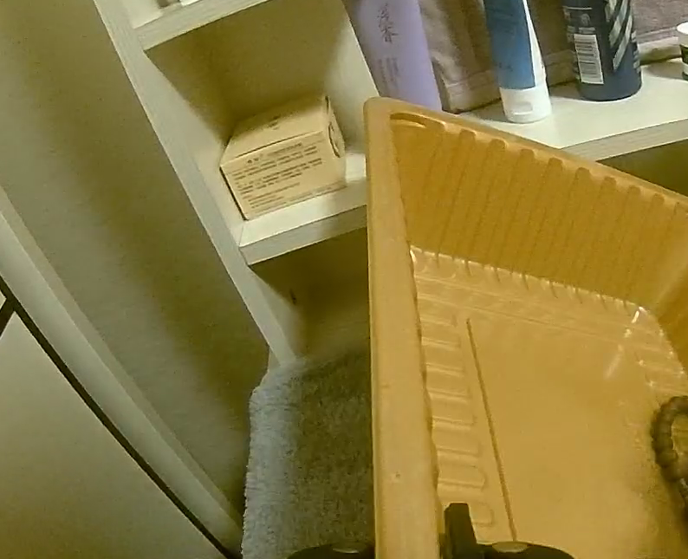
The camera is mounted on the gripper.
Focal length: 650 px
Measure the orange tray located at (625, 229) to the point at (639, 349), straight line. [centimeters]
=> 6.6
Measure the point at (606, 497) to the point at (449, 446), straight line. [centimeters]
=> 6.5
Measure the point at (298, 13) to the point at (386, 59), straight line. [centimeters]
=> 8.1
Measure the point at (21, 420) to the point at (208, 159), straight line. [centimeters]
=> 21.2
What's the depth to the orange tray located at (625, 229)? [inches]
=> 12.7
